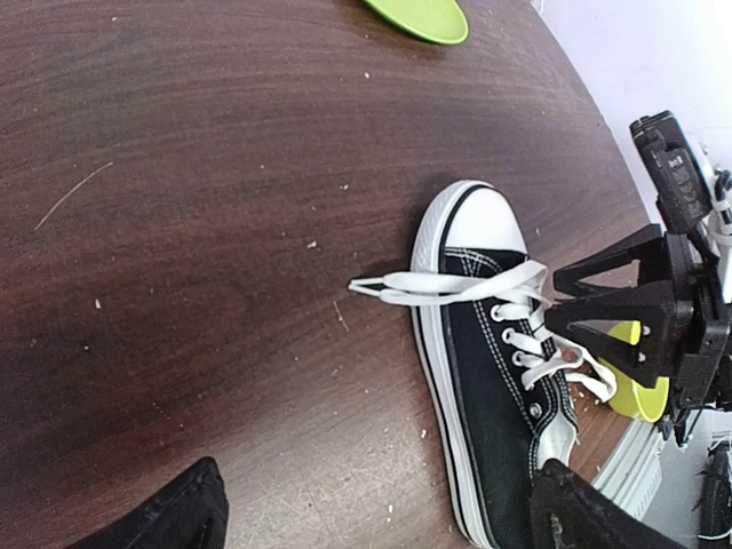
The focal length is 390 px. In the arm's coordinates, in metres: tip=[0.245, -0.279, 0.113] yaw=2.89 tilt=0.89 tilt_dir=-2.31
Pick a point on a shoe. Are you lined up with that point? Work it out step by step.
Shoe: pixel (503, 389)
Spot straight below the gripper: (276, 448)
Error right in the image ≈ 0.124 m
Error up in the image ≈ 0.032 m
Image right, in the arm's axes = (cos(yaw), sin(yaw)) = (cos(2.89), sin(2.89)) = (-0.969, 0.249)
Image up, in the arm's axes = (-sin(yaw), cos(yaw)) = (-0.249, -0.969)
Move = error right × image right + error up × image up = 0.124 × (-0.969, 0.249) + 0.032 × (-0.249, -0.969) = (-0.128, 0.000) m
New position = tip + move = (0.245, -0.279) + (-0.128, 0.000) = (0.117, -0.279) m
Distance to move = √((-0.128)² + 0.000²) = 0.128 m
Lined up (within 0.02 m)? 0.128 ≥ 0.02, so no
